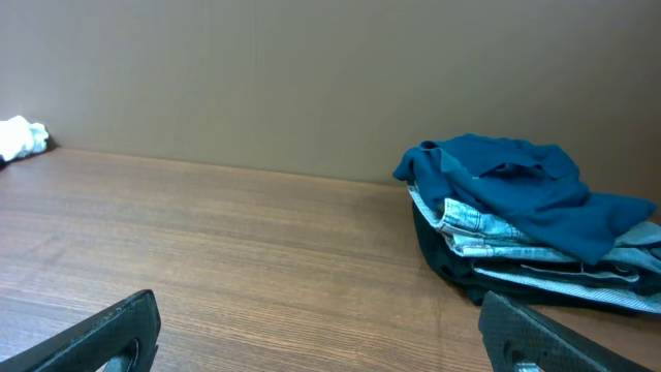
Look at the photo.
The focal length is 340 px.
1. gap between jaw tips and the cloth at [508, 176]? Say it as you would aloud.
forty centimetres
